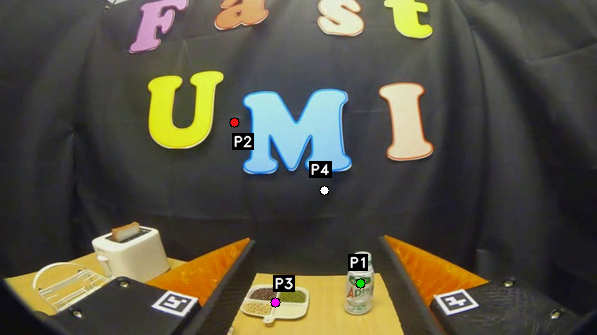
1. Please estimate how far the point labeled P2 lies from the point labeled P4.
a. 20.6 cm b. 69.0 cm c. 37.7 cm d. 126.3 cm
c
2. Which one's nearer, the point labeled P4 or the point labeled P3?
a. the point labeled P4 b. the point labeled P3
b
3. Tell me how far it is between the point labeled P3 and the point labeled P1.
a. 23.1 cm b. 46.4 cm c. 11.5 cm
a
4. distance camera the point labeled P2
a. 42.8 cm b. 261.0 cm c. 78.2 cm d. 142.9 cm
c
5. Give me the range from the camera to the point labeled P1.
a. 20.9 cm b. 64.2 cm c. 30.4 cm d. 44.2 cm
d
